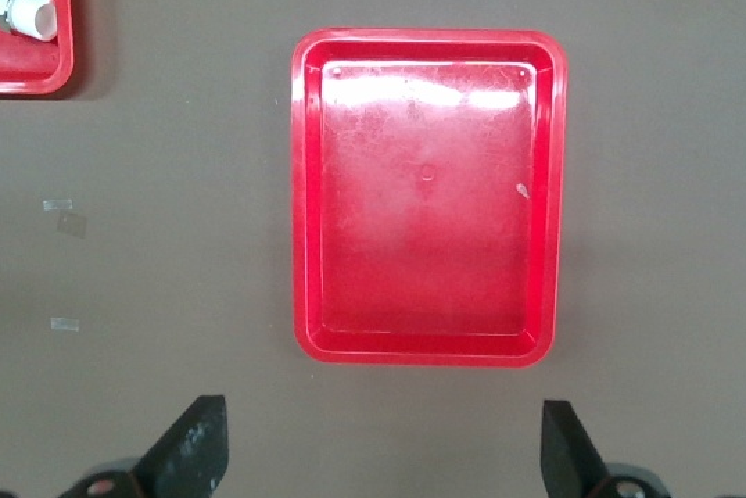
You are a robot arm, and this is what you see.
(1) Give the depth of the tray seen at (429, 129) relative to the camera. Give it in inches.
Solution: 21.5 in
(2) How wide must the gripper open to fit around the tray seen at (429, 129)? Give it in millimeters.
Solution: 263 mm
